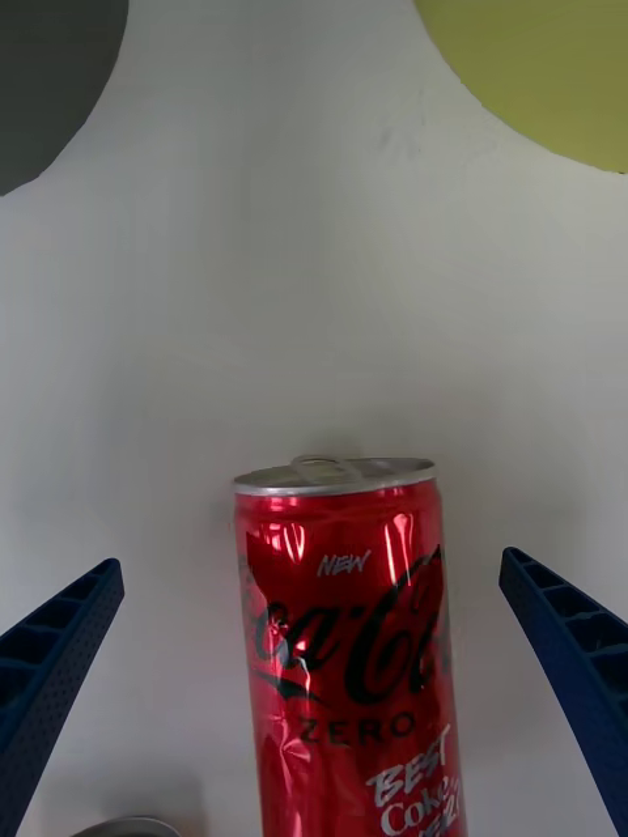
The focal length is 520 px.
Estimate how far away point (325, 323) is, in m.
0.160
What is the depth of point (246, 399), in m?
0.162
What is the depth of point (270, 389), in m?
0.161
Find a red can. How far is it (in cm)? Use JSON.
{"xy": [346, 594], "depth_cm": 10.7}
